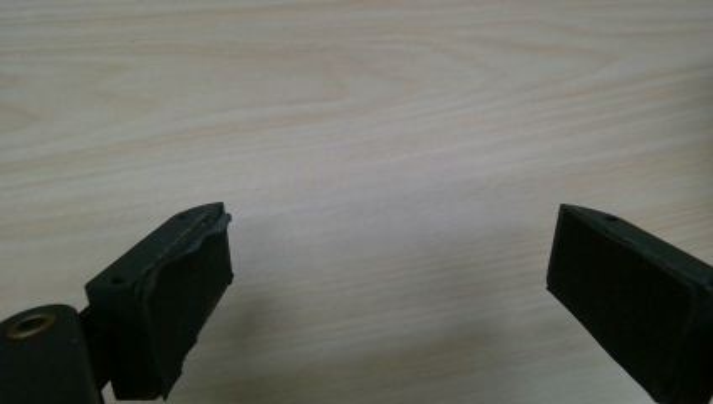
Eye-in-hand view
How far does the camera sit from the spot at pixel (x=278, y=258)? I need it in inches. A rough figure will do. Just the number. 5
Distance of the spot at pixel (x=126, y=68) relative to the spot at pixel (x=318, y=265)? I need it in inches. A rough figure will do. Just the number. 5
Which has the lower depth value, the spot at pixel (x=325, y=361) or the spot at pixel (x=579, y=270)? spot at pixel (x=579, y=270)
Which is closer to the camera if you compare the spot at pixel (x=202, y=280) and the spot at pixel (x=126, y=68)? spot at pixel (x=202, y=280)
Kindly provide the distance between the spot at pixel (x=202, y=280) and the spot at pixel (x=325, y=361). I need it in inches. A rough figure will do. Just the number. 2
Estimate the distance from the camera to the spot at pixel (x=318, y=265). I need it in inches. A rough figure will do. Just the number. 5
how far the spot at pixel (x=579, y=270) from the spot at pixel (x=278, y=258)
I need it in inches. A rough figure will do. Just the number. 3
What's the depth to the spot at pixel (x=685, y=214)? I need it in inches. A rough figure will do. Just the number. 5
